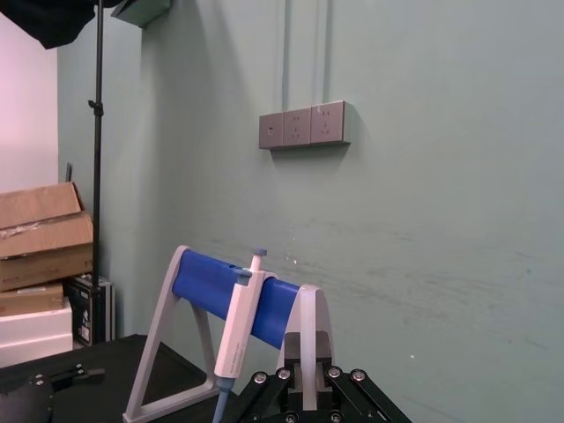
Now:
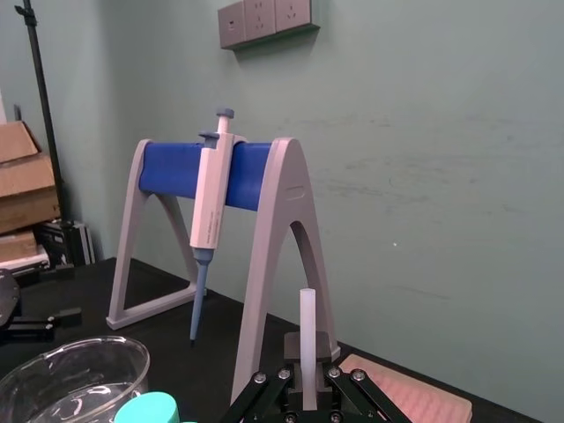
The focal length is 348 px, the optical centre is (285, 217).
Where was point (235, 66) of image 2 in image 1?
[270, 164]
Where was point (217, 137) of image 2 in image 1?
[249, 275]
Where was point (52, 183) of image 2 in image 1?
[89, 241]
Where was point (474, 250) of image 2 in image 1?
[494, 378]
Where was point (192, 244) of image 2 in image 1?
[217, 372]
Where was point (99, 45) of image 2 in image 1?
[150, 126]
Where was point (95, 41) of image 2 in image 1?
[148, 122]
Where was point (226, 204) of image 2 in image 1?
[251, 334]
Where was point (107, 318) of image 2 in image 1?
[124, 415]
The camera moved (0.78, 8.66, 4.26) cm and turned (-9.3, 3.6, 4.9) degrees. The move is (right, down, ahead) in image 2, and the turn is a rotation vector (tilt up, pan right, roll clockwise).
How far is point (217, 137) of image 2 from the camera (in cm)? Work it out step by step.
In image 1: (249, 275)
Lens distortion: small
Without the rotation = (249, 275) rotated by (9.3, -3.6, -4.9) degrees = (230, 222)
Shift in y = 222 - 137 = 85 px
Pixels from centre = 222 - 217 = 5 px
Depth = (focal length · move down - pixels from centre · move ahead) / shift = (348 · 8.66 - 5 · 4.26) / 85 = (3013.68 - 21.3) / 85 = 2992.38 / 85 = 35.2 cm
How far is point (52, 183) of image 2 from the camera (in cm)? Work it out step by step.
In image 1: (89, 241)
Lens distortion: small
Without the rotation = (89, 241) rotated by (9.3, -3.6, -4.9) degrees = (60, 203)
Shift in y = 203 - 183 = 20 px
Pixels from centre = 203 - 217 = -14 px
Depth = (focal length · move down - pixels from centre · move ahead) / shift = (348 · 8.66 - (-14) · 4.26) / 20 = (3013.68 - (-59.64)) / 20 = 3073.32 / 20 = 153.7 cm
